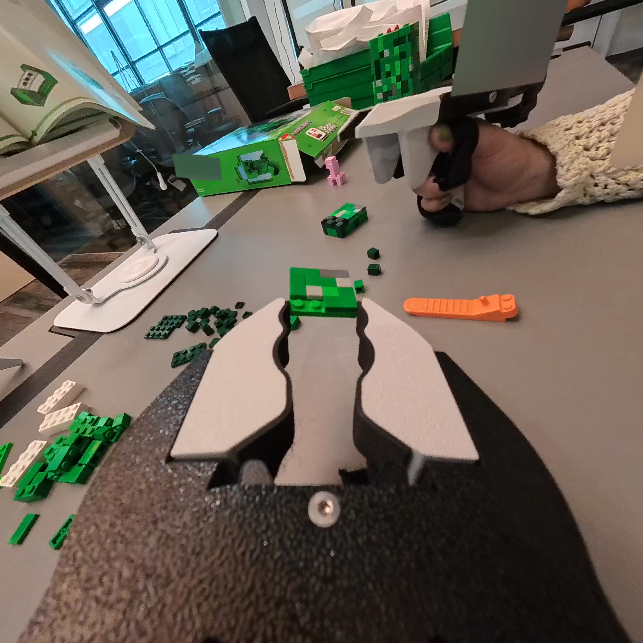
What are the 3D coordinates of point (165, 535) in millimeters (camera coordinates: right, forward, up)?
(-26, 46, -36)

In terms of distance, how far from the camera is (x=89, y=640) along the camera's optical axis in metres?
0.036

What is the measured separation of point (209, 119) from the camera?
3.308 meters

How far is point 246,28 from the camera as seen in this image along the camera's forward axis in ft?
4.155

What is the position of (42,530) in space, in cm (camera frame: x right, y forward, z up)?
(-18.1, 17.5, -13.5)

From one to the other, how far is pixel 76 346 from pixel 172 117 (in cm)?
390.6

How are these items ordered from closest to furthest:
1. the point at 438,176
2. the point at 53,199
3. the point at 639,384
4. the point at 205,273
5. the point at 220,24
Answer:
the point at 639,384 < the point at 438,176 < the point at 205,273 < the point at 53,199 < the point at 220,24

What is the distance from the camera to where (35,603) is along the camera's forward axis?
0.146 metres

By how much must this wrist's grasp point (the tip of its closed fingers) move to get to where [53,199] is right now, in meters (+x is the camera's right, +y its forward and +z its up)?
(-2.856, 2.734, 1.289)

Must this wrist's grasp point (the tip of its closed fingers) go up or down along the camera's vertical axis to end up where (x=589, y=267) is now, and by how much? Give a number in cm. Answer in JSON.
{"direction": "up", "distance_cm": 3.0}

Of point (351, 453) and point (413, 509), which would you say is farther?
point (351, 453)

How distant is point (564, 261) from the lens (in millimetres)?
206

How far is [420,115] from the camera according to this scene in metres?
0.181

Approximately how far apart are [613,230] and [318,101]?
0.725 m

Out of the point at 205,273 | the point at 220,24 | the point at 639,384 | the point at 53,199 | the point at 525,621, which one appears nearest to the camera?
the point at 525,621

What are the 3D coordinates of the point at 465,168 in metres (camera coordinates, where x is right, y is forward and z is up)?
(0.113, 0.212, 0.120)

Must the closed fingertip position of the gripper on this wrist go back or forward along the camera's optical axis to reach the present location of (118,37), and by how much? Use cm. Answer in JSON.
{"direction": "forward", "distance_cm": 393.5}

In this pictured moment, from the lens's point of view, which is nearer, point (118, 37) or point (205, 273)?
point (205, 273)

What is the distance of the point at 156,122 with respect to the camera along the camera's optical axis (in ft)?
9.951

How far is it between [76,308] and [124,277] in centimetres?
7.7

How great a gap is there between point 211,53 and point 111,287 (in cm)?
130.4

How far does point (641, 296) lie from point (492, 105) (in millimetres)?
158

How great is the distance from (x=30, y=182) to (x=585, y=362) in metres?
0.492

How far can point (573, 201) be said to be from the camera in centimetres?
23.7

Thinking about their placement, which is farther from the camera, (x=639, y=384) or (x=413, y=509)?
(x=639, y=384)

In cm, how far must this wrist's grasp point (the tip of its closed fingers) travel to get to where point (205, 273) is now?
26.8

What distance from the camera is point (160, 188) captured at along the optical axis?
2.976 meters
